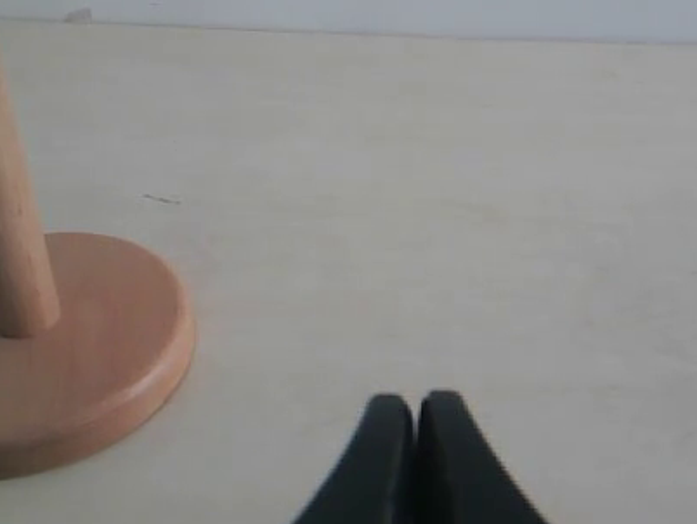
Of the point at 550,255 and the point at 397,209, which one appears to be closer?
the point at 550,255

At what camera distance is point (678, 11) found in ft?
2.074

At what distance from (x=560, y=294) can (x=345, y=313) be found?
10.4 cm

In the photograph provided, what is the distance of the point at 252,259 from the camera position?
43.1 centimetres

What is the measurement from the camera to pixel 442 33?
2.153 ft

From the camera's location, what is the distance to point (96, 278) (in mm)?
390

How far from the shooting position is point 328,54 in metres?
0.629

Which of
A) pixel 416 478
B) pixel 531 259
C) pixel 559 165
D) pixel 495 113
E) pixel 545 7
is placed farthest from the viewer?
pixel 545 7

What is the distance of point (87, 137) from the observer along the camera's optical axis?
1.738ft

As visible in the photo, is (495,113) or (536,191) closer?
(536,191)

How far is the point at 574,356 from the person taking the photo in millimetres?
372

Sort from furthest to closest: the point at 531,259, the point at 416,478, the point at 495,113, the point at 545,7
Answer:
the point at 545,7 → the point at 495,113 → the point at 531,259 → the point at 416,478

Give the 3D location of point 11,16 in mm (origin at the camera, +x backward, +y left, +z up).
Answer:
(-673, 255, 187)

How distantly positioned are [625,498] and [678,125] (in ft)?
1.029

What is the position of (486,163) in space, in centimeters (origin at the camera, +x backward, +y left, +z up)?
(-50.5, -8.2, 5.9)

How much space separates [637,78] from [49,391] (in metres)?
0.453

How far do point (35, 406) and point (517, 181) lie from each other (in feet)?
0.928

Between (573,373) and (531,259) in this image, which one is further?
(531,259)

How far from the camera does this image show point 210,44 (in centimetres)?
64.4

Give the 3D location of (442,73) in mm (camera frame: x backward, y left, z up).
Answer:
(-607, -68, 136)

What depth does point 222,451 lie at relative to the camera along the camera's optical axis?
1.097 ft

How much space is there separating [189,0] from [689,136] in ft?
1.241

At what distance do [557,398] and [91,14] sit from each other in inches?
19.25
